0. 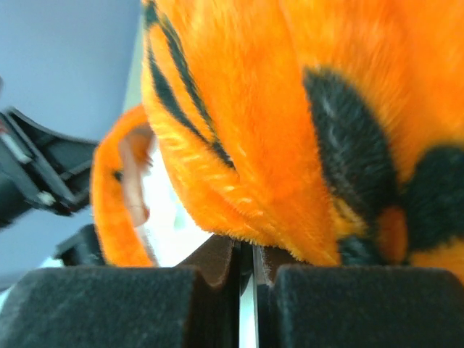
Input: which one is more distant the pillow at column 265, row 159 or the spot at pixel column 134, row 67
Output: spot at pixel column 134, row 67
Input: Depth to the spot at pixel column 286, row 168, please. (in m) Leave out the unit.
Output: 0.082
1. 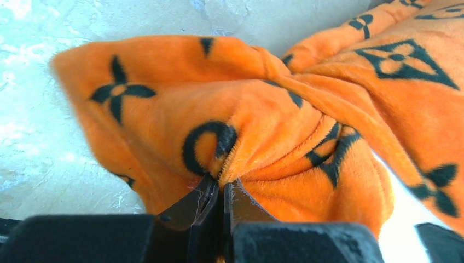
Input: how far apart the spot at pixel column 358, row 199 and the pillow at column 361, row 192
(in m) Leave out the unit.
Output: 0.006
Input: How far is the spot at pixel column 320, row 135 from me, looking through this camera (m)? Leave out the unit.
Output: 0.164
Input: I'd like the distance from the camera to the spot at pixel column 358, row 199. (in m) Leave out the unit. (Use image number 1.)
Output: 0.156
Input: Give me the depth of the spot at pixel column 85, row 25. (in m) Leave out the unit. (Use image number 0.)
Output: 0.589
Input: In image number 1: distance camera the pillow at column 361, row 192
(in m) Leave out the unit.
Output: 0.157
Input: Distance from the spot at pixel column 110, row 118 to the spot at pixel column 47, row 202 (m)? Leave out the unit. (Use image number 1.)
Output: 0.109
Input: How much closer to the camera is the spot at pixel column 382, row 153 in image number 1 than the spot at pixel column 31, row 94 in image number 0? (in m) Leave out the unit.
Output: 0.404
